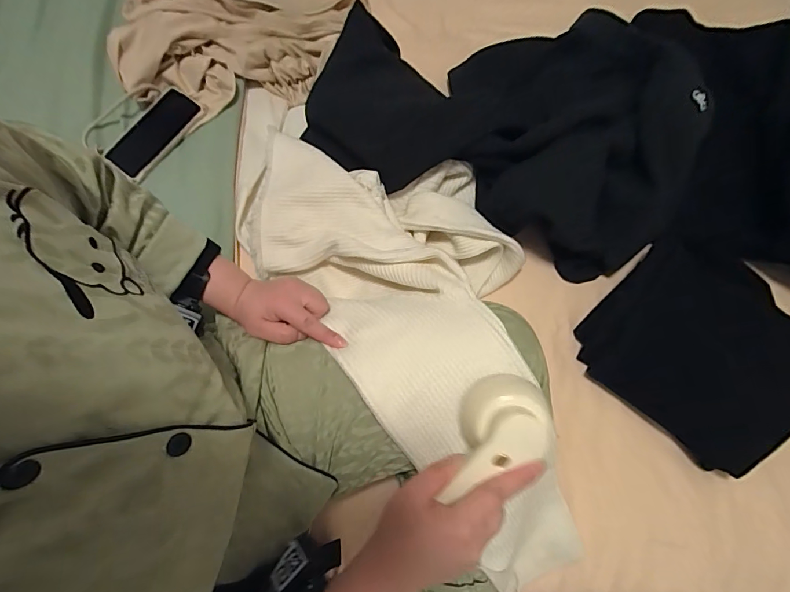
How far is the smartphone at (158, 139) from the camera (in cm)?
65.1
